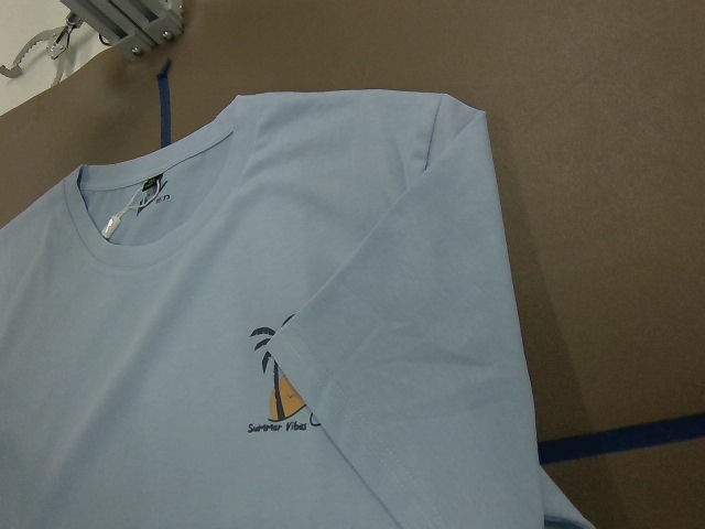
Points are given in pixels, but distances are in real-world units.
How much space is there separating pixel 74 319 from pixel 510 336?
1.070 ft

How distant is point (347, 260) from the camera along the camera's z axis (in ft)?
1.031

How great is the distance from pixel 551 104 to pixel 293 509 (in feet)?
0.892

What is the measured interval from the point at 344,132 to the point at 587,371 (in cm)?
20.9

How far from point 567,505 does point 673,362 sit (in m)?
0.081

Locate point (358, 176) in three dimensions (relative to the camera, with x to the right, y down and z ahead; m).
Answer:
(0.003, -0.056, 0.330)

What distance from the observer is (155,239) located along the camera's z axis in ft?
1.264

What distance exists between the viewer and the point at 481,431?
253mm

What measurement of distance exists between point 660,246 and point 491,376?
104mm

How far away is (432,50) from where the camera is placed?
33.8 centimetres

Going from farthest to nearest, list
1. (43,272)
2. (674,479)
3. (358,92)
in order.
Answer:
(43,272), (358,92), (674,479)

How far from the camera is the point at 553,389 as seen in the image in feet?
0.819

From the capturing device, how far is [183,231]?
37.6cm

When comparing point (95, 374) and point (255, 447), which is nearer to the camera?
point (255, 447)

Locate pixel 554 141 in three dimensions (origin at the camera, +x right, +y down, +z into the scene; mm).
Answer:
(113, -68, 287)

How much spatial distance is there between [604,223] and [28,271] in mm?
443

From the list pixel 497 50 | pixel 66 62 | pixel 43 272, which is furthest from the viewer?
pixel 66 62

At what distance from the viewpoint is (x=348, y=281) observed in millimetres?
310

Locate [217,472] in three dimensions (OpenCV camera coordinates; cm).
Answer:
(-8.2, 12.6, 30.7)

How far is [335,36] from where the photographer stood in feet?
1.228

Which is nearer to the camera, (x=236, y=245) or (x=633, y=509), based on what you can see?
(x=633, y=509)

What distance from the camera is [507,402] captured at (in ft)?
0.824

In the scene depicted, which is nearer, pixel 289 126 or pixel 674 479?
pixel 674 479
